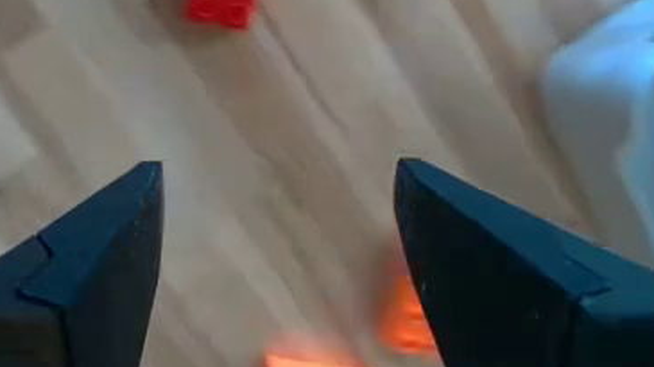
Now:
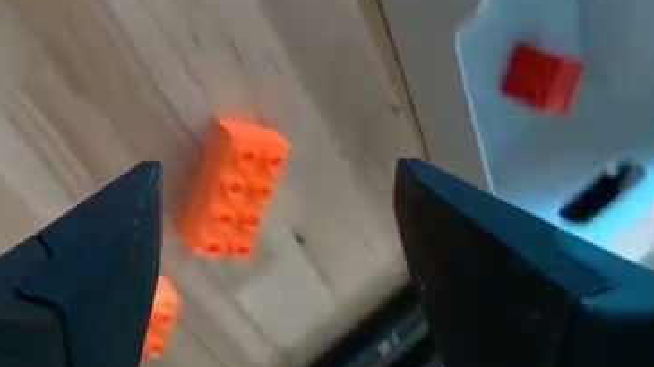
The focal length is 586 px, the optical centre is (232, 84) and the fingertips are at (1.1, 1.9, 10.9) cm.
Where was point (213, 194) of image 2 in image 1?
[405, 293]
